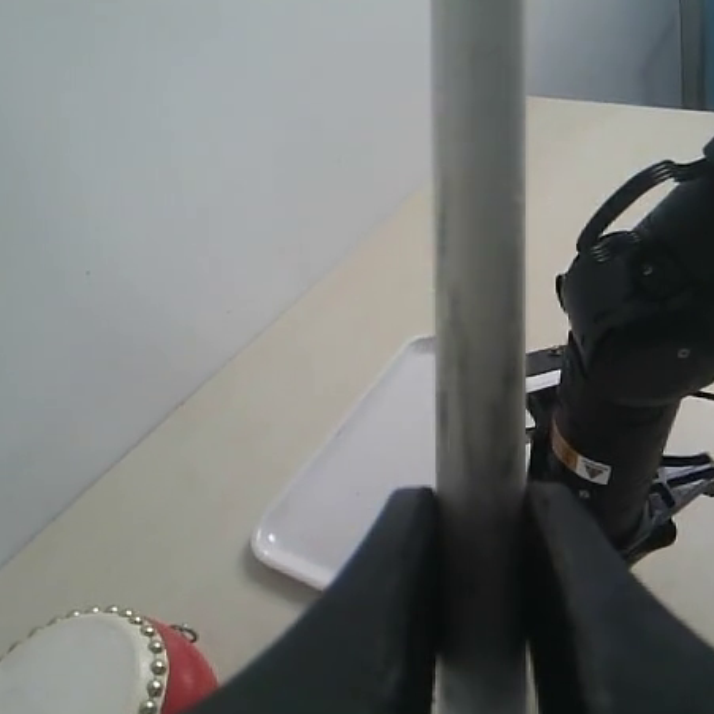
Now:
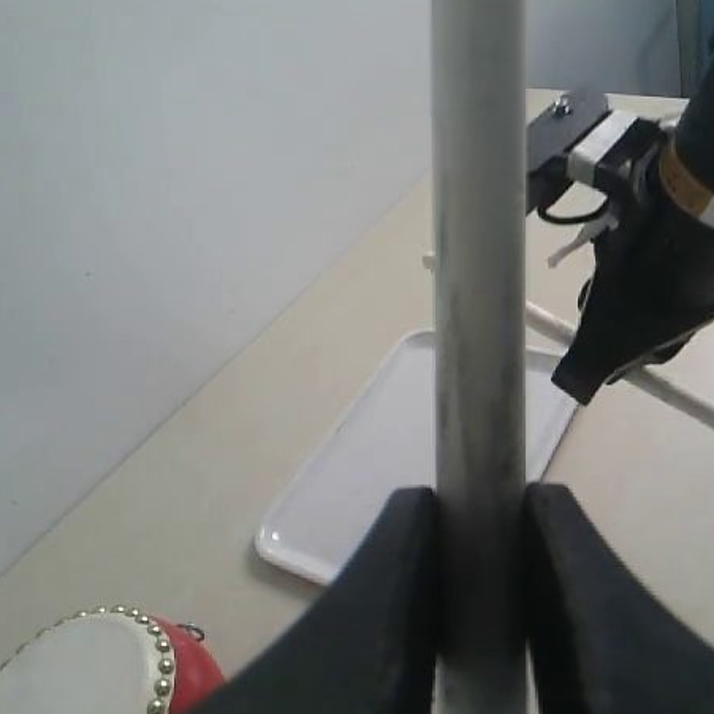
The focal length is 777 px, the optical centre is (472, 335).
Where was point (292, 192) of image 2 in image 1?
[293, 195]
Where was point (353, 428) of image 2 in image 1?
[351, 432]
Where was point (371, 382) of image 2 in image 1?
[369, 386]
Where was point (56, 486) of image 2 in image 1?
[51, 485]
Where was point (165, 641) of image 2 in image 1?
[158, 642]
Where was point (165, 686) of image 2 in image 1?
[157, 687]
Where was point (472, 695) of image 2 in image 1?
moved
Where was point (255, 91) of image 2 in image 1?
[259, 93]
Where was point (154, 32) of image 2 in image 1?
[159, 33]
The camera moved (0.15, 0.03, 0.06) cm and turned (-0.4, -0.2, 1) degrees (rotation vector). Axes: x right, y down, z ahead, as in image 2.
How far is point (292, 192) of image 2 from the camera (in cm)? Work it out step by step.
Match in image 1: (293, 195)
Lens distortion: small
With the camera's turn undone = (293, 195) rotated by (0.4, 0.2, -1) degrees = (293, 193)
Disparity in x = 293 - 292 = 1 px, too small to triangulate
Estimated depth: about 79.6 cm
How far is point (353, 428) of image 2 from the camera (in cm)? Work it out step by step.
Match in image 1: (351, 432)
Lens distortion: small
With the camera's turn undone = (351, 432) rotated by (0.4, 0.2, -1) degrees = (356, 429)
Disparity in x = 356 - 353 = 3 px, too small to triangulate
Estimated depth: about 67.7 cm
